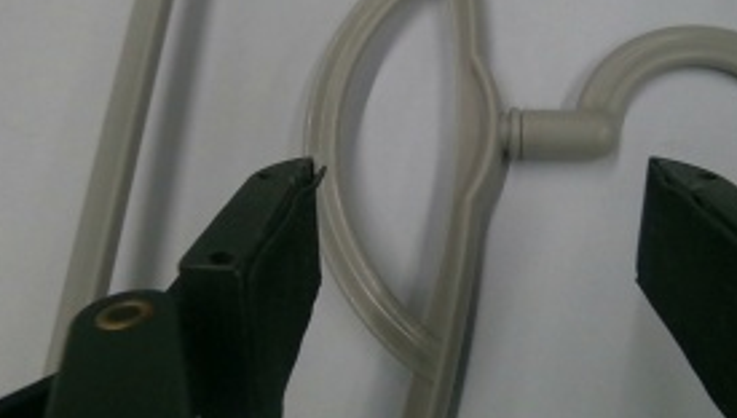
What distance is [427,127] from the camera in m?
0.160

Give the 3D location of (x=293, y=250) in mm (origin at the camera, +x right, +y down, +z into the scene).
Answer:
(-11, 6, 87)

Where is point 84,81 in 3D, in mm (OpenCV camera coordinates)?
(-89, -41, 190)

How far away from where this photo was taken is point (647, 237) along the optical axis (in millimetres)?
98

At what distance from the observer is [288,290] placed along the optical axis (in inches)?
3.37

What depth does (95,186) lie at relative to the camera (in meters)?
0.176

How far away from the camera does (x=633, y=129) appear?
14.7 centimetres

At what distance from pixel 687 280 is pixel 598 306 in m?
0.057

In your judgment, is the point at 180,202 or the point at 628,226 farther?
the point at 180,202

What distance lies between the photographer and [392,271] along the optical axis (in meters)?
0.153

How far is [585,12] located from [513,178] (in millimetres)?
54

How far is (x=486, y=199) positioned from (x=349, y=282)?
0.134 feet

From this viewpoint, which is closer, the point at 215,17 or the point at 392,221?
the point at 392,221

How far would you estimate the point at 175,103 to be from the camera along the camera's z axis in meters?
0.180

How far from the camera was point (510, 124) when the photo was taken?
0.147 m

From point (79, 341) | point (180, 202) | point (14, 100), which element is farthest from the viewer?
point (14, 100)

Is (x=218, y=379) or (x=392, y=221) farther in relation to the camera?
(x=392, y=221)

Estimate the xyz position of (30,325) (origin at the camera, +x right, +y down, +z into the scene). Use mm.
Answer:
(-93, 32, 173)

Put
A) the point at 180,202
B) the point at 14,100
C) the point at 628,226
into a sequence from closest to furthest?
the point at 628,226 < the point at 180,202 < the point at 14,100

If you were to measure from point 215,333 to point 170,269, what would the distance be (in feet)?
0.337

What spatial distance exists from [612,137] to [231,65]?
0.113 metres

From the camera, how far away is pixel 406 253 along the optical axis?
154 mm

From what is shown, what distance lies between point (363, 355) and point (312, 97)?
0.233 ft
